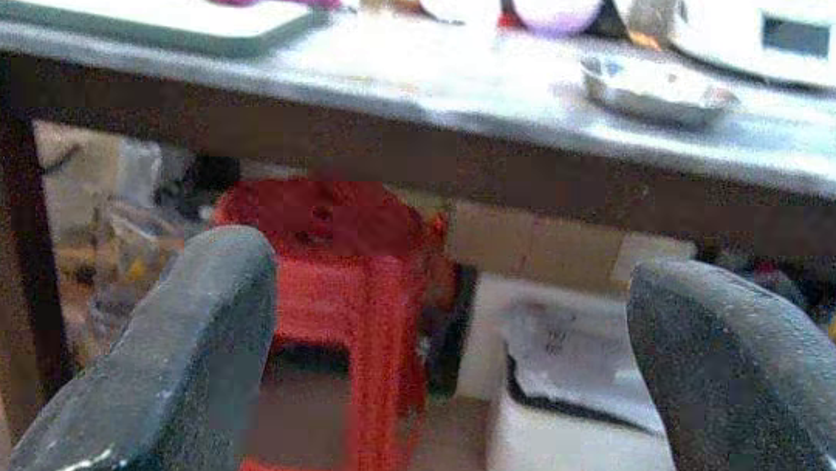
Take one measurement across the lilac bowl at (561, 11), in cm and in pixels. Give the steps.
Real size ≈ 12.8 cm
Edges: (512, 3), (595, 17)
Size in the image = √((595 − 512)² + (17 − 3)²) = 84 px
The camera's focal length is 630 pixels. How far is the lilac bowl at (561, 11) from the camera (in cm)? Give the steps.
Depth = focal length × real size / size in the image = 630 × 12.8 / 84 = 96.0 cm
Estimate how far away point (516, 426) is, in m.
0.967
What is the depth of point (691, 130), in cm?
58.0
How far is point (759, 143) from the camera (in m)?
0.579
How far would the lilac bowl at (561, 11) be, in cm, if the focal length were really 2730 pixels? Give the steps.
Depth = focal length × real size / size in the image = 2730 × 12.8 / 84 = 416.0 cm
